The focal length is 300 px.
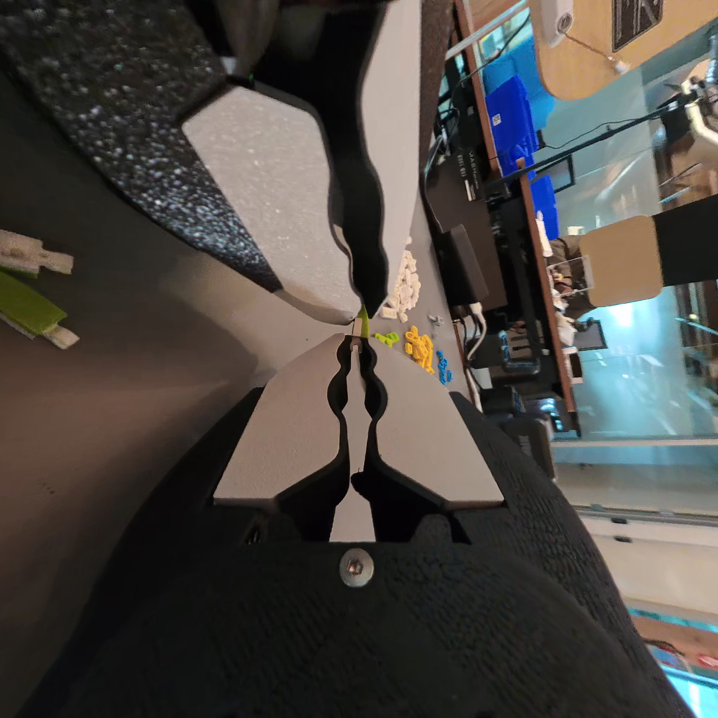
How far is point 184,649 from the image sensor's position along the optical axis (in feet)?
0.136

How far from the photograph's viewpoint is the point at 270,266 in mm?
74

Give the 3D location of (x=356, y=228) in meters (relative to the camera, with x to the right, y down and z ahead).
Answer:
(-0.001, -0.043, 0.098)

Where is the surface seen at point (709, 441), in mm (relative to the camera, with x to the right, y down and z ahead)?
(3349, 783, 2874)

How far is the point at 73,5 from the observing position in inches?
1.37

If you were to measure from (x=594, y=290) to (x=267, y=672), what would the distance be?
1.715 meters

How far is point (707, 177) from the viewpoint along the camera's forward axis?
2.829 metres

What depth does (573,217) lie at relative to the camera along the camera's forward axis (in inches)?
119.61

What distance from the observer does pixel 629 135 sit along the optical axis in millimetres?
2697

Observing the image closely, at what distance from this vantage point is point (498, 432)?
0.080 meters

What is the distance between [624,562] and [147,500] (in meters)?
5.326

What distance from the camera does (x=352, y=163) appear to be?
7.9 centimetres

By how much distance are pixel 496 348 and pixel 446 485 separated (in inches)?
16.59

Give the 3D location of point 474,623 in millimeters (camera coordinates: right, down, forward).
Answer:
(17, 39, 44)

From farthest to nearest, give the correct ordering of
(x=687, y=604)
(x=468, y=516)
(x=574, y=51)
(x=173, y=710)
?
(x=687, y=604), (x=574, y=51), (x=468, y=516), (x=173, y=710)

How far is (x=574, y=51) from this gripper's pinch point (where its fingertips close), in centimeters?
38.4

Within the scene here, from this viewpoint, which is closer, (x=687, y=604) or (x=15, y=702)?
(x=15, y=702)

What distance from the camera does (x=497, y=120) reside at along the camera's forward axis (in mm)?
1437

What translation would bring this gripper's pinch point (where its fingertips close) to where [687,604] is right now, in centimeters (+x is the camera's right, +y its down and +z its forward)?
(370.6, 278.5, 325.7)

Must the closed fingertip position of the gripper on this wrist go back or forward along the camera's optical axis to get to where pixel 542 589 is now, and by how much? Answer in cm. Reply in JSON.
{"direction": "back", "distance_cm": 9.7}

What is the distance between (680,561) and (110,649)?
209.11 inches

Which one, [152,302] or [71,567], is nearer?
[71,567]

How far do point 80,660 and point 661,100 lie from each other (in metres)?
4.505

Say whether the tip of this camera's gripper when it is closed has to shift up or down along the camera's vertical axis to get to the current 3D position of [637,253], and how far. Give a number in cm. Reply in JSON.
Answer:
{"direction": "up", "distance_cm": 41.7}

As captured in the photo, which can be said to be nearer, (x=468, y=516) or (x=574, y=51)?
(x=468, y=516)

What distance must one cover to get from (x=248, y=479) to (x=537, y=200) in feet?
6.617

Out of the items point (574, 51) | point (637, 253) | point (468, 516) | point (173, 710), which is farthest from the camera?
point (637, 253)
